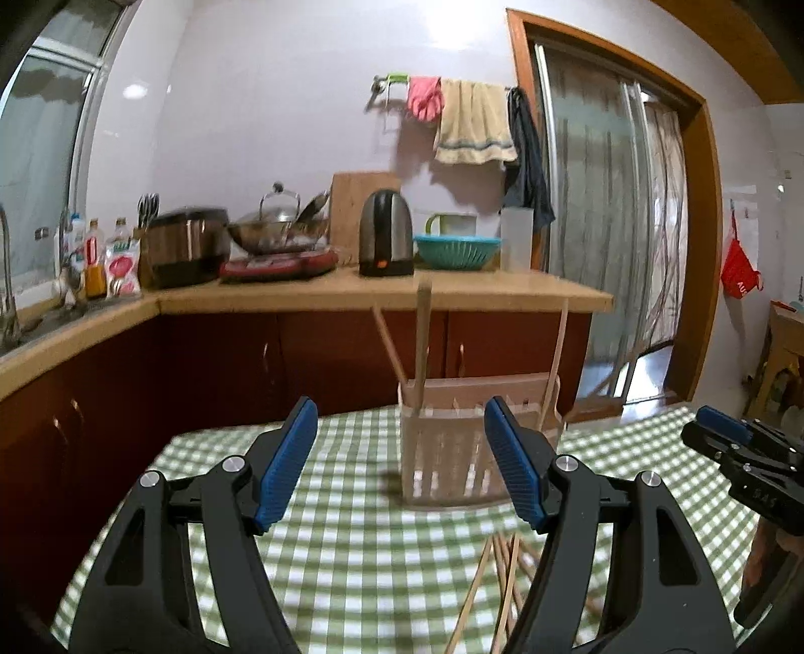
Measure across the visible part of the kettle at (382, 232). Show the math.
Real size: about 14.2 cm
Opposite edges: (358, 233), (412, 232)
Size in pixels = sqrt((412 - 358)^2 + (233 - 232)^2) = 54 px
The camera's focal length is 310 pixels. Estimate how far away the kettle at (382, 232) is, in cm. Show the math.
Distance = focal length * real size / size in pixels = 310 * 14.2 / 54 = 81.5 cm
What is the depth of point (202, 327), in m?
0.649
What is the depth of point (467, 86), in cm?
89.2
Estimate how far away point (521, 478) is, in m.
0.078
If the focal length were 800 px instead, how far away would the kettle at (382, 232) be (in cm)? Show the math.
Distance = focal length * real size / size in pixels = 800 * 14.2 / 54 = 210.4 cm
